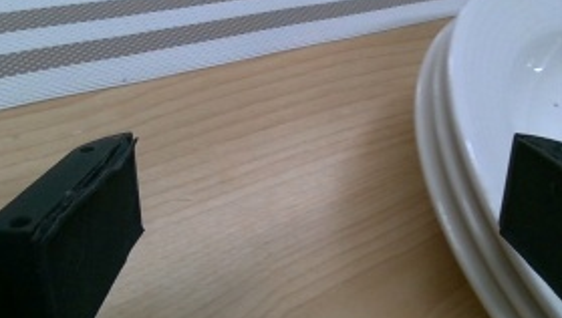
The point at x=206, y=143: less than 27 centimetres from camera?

yes

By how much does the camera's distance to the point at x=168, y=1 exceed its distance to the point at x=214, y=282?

5.8 centimetres

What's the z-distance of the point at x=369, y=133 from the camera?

18.8 centimetres

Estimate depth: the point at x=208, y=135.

16.8 centimetres

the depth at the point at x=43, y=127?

15.3 centimetres

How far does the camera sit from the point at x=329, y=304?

14.7 centimetres

